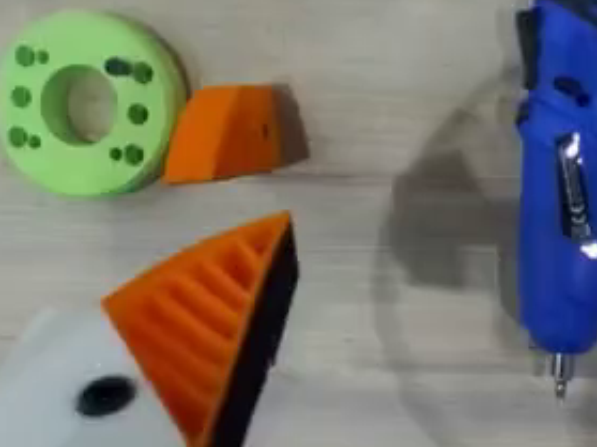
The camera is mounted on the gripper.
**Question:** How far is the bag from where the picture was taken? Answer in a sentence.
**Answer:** The camera can't see the bag from here.

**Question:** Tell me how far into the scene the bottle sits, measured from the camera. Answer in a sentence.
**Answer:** I'd need a view that shows the bottle, and this one doesn't.

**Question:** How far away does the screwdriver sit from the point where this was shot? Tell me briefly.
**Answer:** Maybe 308 mm.

